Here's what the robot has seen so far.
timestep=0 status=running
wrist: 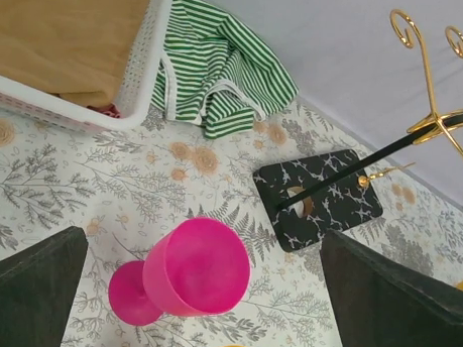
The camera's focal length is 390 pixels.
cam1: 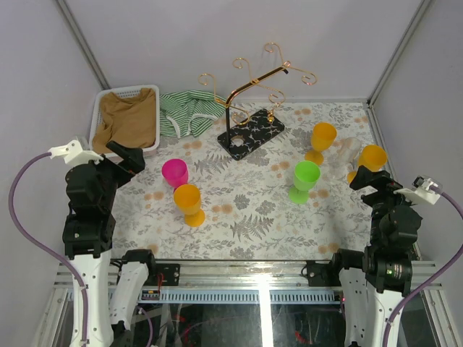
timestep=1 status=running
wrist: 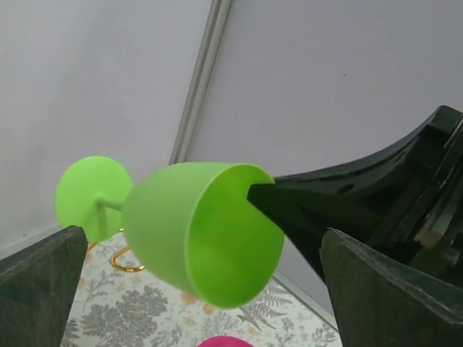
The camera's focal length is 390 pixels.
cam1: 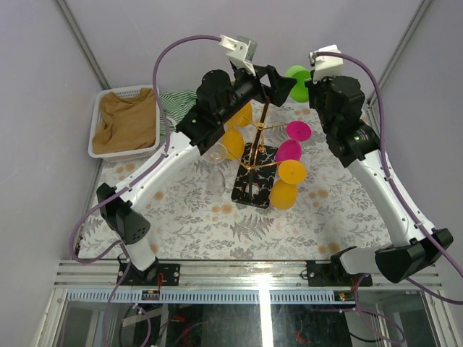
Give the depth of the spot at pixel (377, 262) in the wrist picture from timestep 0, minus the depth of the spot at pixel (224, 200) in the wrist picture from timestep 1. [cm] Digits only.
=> -15.2
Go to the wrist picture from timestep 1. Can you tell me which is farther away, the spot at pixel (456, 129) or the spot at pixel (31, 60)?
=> spot at pixel (31, 60)
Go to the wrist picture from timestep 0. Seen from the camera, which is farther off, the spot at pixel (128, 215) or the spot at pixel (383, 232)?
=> spot at pixel (383, 232)
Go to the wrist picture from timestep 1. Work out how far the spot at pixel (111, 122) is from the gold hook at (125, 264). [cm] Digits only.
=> 25.0
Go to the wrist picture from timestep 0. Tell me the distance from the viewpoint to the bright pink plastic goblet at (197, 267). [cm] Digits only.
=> 39.9
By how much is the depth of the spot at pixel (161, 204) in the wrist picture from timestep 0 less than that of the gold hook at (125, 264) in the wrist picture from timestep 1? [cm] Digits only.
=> 16.3
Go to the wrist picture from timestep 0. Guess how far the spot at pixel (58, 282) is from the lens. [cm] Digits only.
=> 12.0
